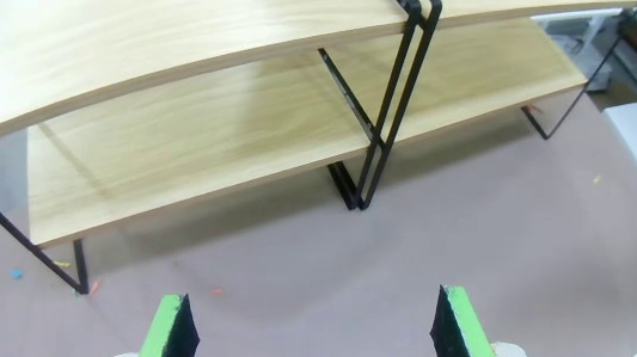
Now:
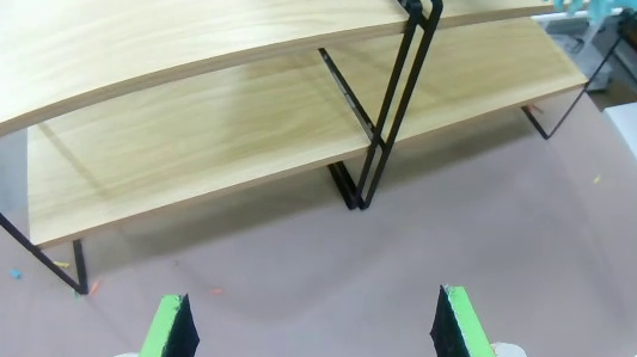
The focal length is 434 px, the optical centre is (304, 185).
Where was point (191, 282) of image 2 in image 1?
[192, 282]
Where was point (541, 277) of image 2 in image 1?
[541, 277]
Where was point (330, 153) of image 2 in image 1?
[330, 153]
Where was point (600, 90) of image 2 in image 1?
[600, 90]
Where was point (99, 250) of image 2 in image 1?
[100, 250]
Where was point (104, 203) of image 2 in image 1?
[105, 203]
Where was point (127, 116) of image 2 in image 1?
[127, 116]
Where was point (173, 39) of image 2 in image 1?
[174, 40]
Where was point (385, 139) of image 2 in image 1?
[384, 139]
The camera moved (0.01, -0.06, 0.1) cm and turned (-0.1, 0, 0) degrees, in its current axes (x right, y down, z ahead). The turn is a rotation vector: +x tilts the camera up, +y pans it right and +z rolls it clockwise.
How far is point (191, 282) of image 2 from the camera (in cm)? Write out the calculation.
In image 1: (192, 282)
Lens distortion: small
Corrected for the turn = (192, 282) rotated by (0.1, 0, 0) degrees = (192, 281)
Shift in x = 192 - 191 = 1 px, too small to triangulate
Depth by eye ≈ 56.1 cm
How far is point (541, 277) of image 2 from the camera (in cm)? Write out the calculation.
In image 1: (541, 277)
Lens distortion: too large to triangulate
Depth by eye ≈ 58.9 cm
